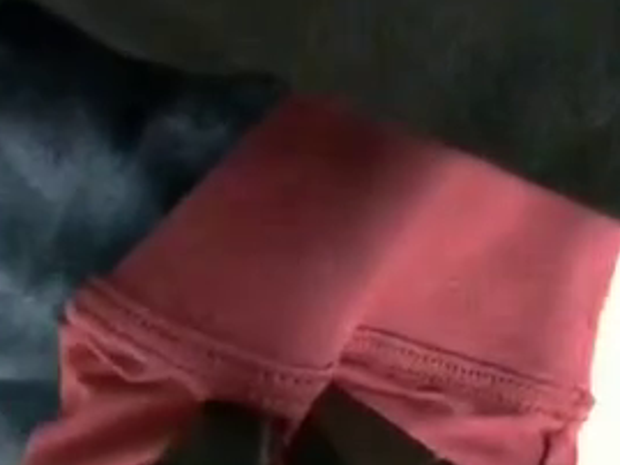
| measured distance the maroon cloth located at (x=374, y=355) to the spot at (x=51, y=291) | 2 in |
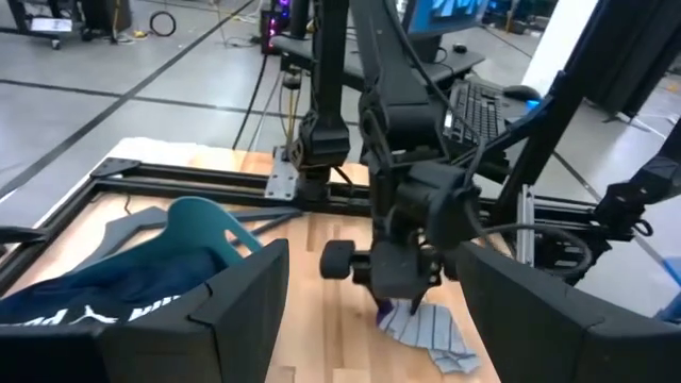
| measured distance the spot at (x=433, y=315) to the spot at (x=550, y=178) | 98 in |
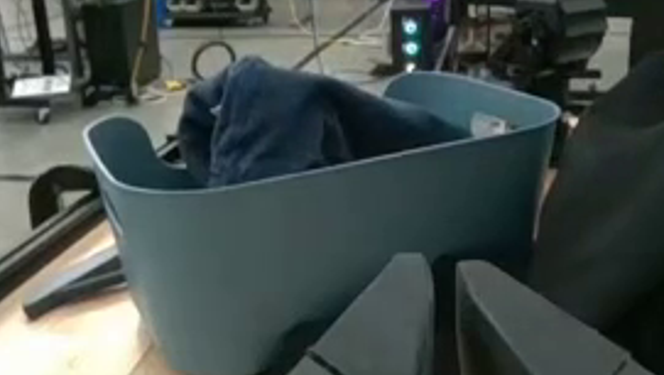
| measured distance the spot at (x=638, y=229) to the teal basket located at (x=290, y=234) | 6 in |
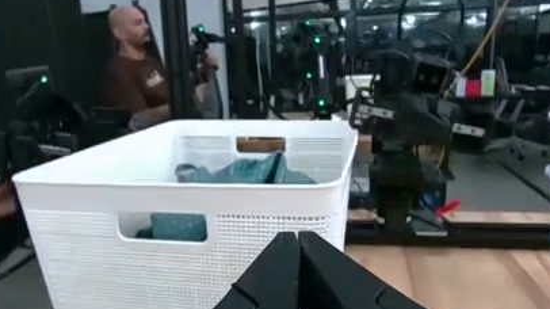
| measured distance the spot at (x=68, y=212) to the spot at (x=530, y=122) | 208 in |
